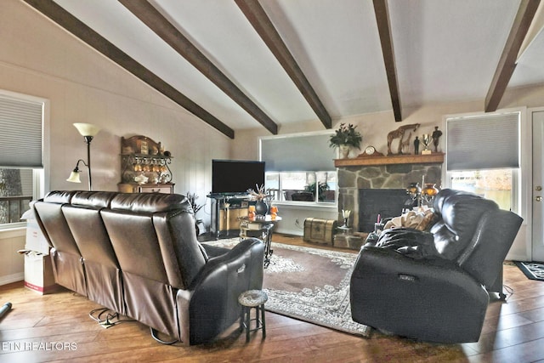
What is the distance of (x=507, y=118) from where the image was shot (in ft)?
13.3

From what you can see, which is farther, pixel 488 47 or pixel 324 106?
pixel 324 106

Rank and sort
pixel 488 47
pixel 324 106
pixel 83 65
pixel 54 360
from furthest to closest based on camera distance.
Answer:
pixel 324 106 → pixel 83 65 → pixel 488 47 → pixel 54 360

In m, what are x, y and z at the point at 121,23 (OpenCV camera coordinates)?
(-2.04, -2.14, 3.56)

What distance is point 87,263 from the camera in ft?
7.99

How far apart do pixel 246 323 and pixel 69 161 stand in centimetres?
352

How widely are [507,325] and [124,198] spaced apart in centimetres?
327

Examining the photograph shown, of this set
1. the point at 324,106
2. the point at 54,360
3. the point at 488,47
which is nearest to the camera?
the point at 54,360

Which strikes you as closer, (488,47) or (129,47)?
(488,47)

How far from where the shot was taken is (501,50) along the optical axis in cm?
323

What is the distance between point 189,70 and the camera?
14.4 ft

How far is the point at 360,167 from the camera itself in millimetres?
4996

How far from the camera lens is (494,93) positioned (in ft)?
12.1

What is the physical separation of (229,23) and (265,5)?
0.56 meters

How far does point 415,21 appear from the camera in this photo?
9.71ft

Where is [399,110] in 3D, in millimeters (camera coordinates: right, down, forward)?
(2151, -1201, 4426)

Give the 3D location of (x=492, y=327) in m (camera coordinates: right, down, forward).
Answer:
(1.84, 1.22, 2.19)

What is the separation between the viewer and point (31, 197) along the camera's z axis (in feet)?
11.5

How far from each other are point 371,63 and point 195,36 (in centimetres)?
252

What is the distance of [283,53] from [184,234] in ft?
9.44

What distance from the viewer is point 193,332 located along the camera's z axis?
5.90ft

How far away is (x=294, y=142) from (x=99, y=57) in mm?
3797
